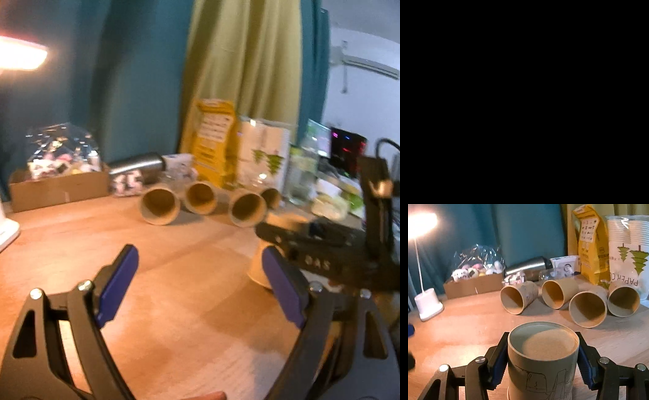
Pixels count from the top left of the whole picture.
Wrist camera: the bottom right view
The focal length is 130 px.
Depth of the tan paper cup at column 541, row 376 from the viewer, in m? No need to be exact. ~0.08 m.
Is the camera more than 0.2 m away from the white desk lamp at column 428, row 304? Yes.
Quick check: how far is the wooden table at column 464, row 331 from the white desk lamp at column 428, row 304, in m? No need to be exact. ~0.22 m.
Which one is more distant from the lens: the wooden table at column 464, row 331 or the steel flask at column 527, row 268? The steel flask.
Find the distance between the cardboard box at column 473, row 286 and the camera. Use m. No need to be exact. ~0.45 m.
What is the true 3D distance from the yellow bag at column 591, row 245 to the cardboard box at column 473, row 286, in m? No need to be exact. ~0.42 m.
